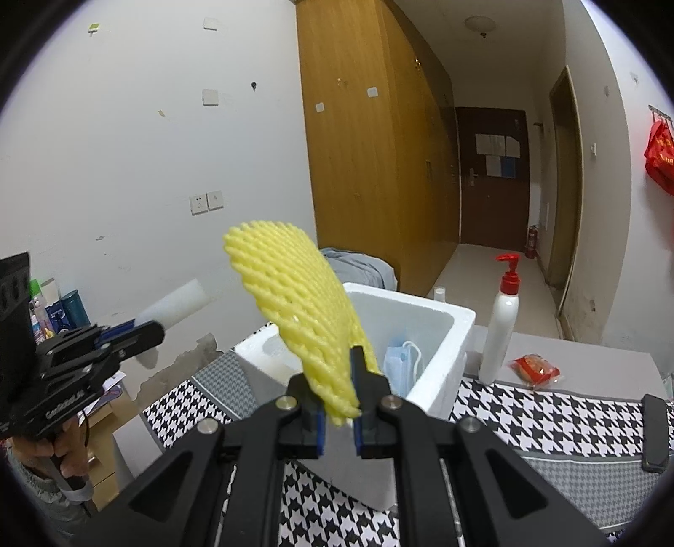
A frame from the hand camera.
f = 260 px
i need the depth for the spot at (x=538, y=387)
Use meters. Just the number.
0.29
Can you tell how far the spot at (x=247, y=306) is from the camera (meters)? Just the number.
1.35
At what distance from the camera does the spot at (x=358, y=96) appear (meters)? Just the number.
1.17
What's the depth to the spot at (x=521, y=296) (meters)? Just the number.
1.98
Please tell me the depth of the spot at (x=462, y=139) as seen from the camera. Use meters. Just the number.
2.90
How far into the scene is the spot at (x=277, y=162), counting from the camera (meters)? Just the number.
1.33
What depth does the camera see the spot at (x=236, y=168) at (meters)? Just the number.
1.12
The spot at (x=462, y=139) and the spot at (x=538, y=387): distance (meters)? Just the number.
3.73
